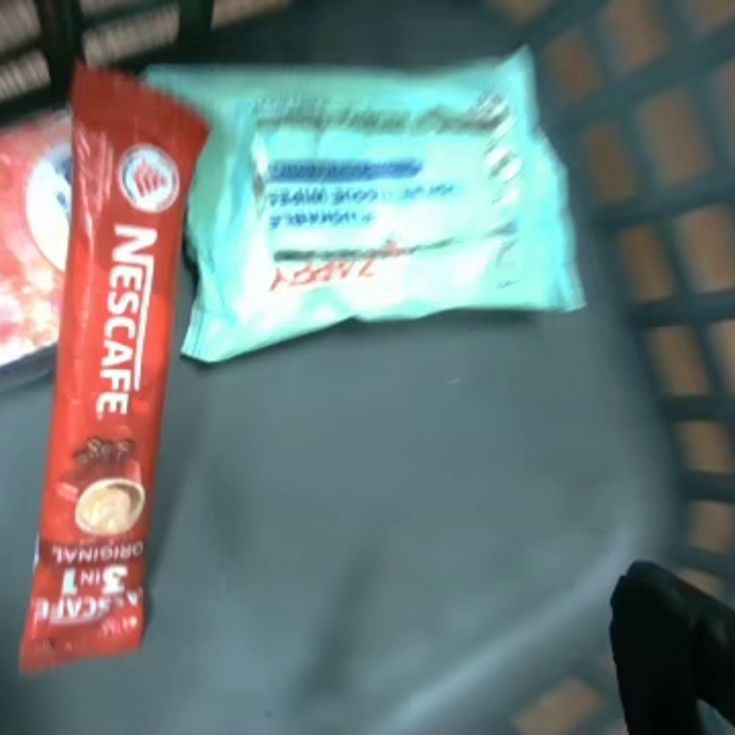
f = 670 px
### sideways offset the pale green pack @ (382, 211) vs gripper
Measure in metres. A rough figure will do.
0.03 m right

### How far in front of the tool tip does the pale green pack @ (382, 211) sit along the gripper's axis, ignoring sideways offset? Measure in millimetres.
116 mm

